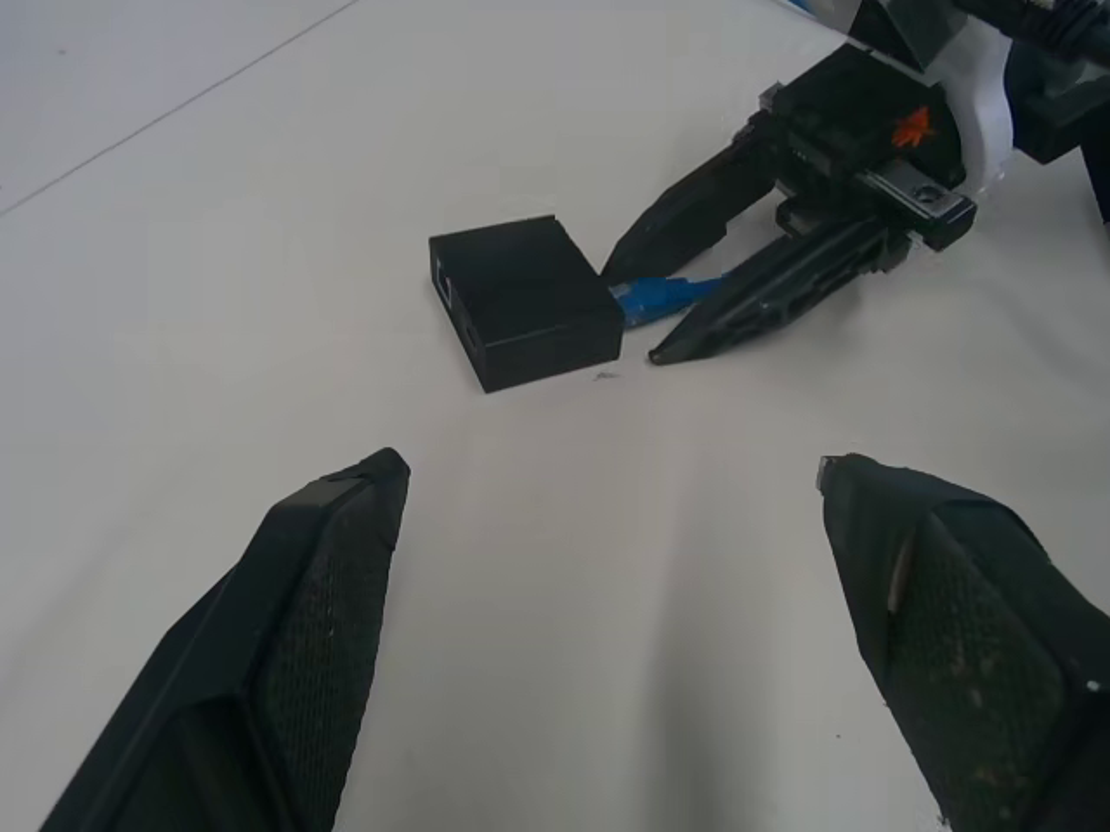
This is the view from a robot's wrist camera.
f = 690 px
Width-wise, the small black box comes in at 4.5 centimetres.
